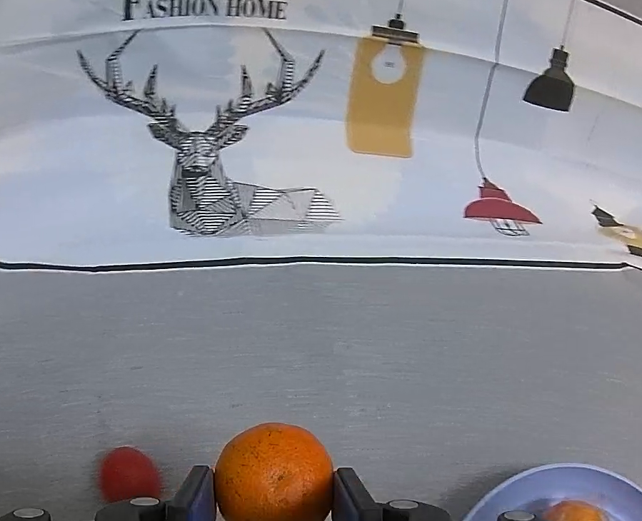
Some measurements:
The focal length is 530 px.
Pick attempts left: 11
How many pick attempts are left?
There are 11 pick attempts left.
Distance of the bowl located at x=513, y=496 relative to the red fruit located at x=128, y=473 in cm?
Around 19.5 cm, point to point.
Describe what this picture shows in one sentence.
A gripper is at an orange on a grey surface, with a red item to the left, a bowl holding a fruit to the right, and a sheet printed with a deer and hanging lamps behind.
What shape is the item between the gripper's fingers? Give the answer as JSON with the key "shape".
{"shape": "round"}
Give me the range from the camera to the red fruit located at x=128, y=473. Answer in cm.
21.4 cm or so.
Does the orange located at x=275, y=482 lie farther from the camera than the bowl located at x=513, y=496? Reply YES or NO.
NO.
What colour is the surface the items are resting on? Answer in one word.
Grey
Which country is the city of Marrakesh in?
Marrakesh is in Morocco.
